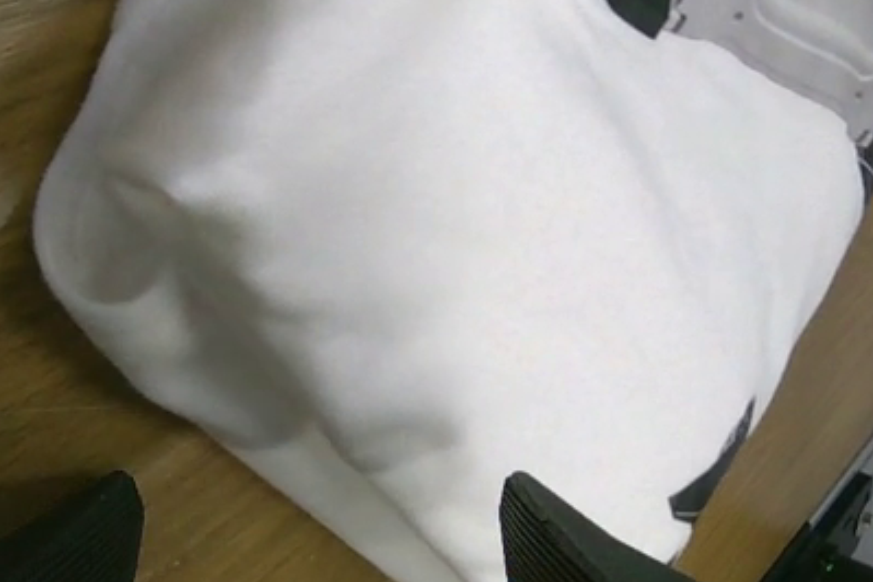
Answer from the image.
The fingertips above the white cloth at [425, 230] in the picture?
Nope.

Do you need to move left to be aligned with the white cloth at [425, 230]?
Nope.

